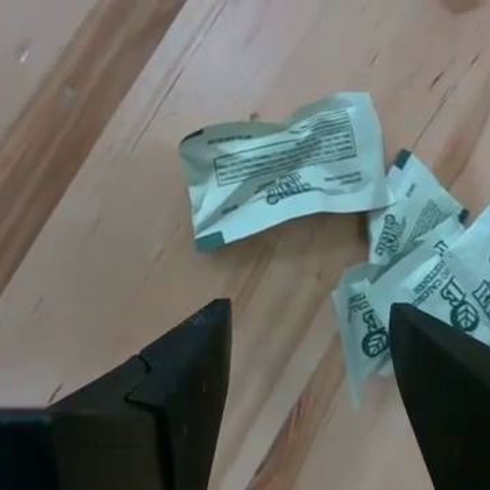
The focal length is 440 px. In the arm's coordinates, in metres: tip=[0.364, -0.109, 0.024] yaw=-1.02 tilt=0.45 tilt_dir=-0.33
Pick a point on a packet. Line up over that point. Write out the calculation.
Packet: at (271, 172)
Spot straight below the gripper: (275, 303)
Error right in the image ≈ -0.004 m
Error up in the image ≈ 0.040 m
Image right, in the arm's axes = (cos(yaw), sin(yaw)) = (cos(-1.02), sin(-1.02)) = (0.523, -0.852)
Image up, in the arm's axes = (-sin(yaw), cos(yaw)) = (0.852, 0.523)
Move = error right · image right + error up · image up = -0.004 · (0.523, -0.852) + 0.040 · (0.852, 0.523) = (0.032, 0.024) m
Target = tip + move = (0.364, -0.109) + (0.032, 0.024) = (0.396, -0.085) m
Length of the move = √(0.032² + 0.024²) = 0.040 m
Lined up before moving (within 0.02 m)? 0.040 ≥ 0.02, so no
